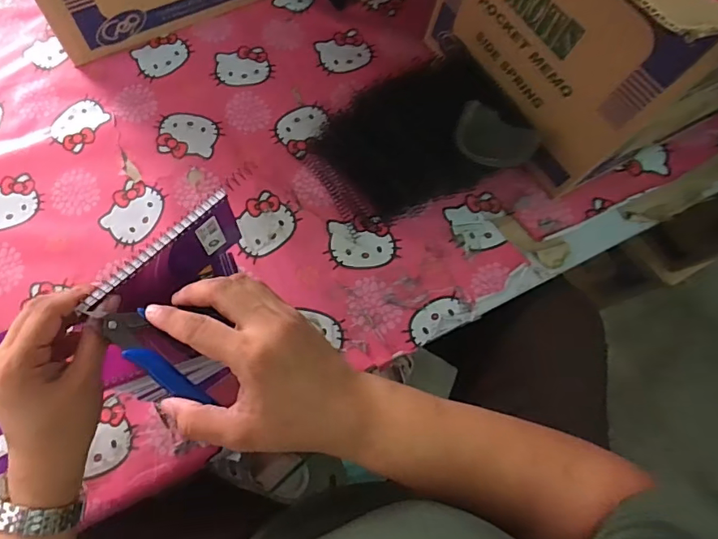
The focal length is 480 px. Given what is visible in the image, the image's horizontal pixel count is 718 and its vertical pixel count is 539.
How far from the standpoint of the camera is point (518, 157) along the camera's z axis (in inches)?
22.32

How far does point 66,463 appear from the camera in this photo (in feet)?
0.985

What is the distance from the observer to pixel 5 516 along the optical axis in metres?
0.287

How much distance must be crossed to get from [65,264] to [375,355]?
1.273 ft

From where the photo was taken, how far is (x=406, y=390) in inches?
13.60

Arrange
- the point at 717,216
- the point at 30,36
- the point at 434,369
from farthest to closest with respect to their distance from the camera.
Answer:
the point at 434,369 → the point at 717,216 → the point at 30,36

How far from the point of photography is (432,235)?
0.622 meters

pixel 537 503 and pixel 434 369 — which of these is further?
pixel 434 369

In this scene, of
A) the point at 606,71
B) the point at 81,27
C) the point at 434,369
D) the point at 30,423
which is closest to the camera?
the point at 30,423

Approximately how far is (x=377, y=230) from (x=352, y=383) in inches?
12.35

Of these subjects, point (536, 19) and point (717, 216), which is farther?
point (717, 216)

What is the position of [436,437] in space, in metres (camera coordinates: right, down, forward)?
(0.045, 0.103, 0.331)

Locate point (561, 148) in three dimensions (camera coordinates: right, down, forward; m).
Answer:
(0.229, -0.143, 0.589)

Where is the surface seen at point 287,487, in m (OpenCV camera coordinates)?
(-0.166, 0.469, 1.111)

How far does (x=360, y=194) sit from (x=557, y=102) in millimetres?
243

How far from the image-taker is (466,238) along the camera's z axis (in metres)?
0.630

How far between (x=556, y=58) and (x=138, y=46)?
0.555m

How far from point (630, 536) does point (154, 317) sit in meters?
0.298

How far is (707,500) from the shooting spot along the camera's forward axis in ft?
1.058

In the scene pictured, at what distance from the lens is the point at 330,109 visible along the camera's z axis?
0.657 m

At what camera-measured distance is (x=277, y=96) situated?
2.135 ft

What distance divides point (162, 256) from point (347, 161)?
13.39 inches

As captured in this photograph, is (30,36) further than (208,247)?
Yes
